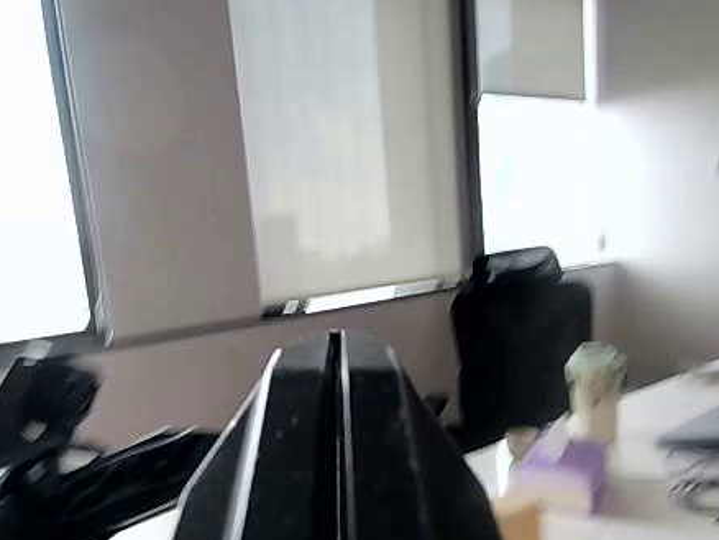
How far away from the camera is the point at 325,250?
178.2 centimetres

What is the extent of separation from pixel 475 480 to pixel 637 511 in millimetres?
718

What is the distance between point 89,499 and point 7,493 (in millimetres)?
42

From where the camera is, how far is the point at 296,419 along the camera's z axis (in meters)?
0.064

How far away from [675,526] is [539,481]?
0.523ft

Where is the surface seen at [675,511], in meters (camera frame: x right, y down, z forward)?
(0.399, 0.305, 0.611)

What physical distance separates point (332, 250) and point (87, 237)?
0.773m

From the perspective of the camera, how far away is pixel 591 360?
2.829 feet

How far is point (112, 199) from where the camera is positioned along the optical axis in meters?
1.327

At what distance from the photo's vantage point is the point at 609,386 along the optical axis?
0.853 meters

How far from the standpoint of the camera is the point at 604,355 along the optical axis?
2.834ft

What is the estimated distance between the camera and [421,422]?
0.065 meters

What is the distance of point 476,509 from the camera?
0.059 metres

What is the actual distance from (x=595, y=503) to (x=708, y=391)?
570 mm

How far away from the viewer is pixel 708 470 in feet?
2.318

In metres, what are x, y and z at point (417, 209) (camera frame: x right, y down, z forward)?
(0.229, -0.237, 2.002)

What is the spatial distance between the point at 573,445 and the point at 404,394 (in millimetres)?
729

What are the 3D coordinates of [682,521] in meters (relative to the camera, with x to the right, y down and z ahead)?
(0.393, 0.306, 0.588)

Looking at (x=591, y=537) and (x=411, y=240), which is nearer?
(x=591, y=537)
